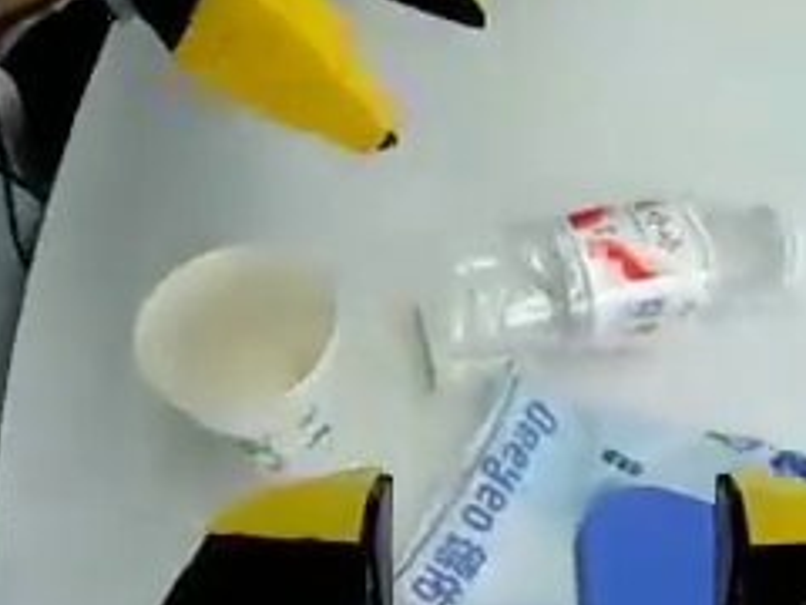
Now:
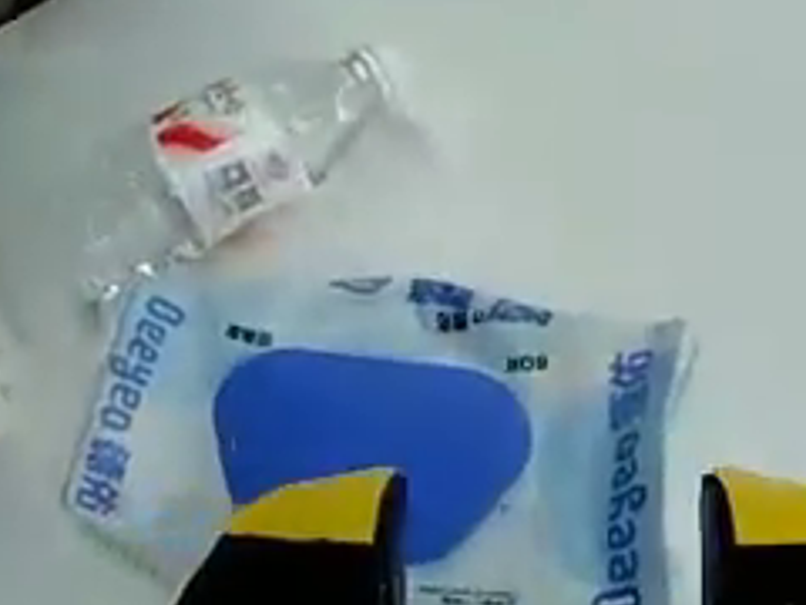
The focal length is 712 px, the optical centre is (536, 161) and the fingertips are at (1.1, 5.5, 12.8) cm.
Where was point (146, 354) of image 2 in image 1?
[518, 459]
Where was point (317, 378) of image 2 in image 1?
[676, 519]
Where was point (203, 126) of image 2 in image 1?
[633, 251]
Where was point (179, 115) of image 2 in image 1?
[605, 229]
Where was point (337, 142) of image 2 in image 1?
[731, 291]
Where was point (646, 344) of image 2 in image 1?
out of view
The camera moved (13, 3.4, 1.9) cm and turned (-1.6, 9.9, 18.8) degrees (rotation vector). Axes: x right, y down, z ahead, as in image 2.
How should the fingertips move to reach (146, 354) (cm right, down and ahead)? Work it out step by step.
Same point in image 1: (518, 459)
Lens distortion: too large to triangulate
Depth ≈ 22.6 cm
Right of the camera ≈ -14.4 cm
Down from the camera ≈ 7.1 cm
From the fingertips = (right, down, depth) − fingertips = (-14.4, 7.1, 22.6) − (1.1, 5.5, 12.8) = (-15.5, 1.6, 9.8) cm
Between the fingers? no
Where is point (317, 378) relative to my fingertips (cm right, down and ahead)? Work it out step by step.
Same point in image 1: (676, 519)
Lens distortion: too large to triangulate
Depth ≈ 22.8 cm
Right of the camera ≈ -7.5 cm
Down from the camera ≈ 7.5 cm
From the fingertips = (right, down, depth) − fingertips = (-7.5, 7.5, 22.8) − (1.1, 5.5, 12.8) = (-8.6, 2.0, 10.0) cm
Between the fingers? no
